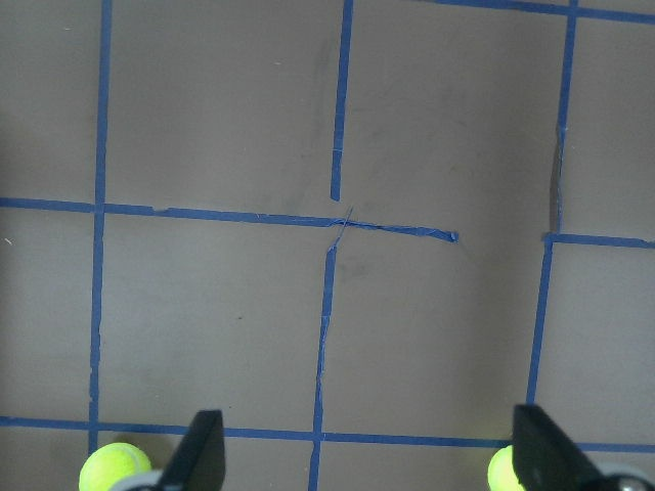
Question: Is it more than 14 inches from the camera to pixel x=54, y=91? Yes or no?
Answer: Yes.

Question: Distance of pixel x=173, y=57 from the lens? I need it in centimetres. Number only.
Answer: 49

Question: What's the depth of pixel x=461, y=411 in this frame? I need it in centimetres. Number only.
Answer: 54

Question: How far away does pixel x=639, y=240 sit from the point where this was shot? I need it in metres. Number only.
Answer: 0.53

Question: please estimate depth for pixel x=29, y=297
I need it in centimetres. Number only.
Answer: 51

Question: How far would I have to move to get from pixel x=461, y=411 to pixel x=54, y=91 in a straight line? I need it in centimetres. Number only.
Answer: 55

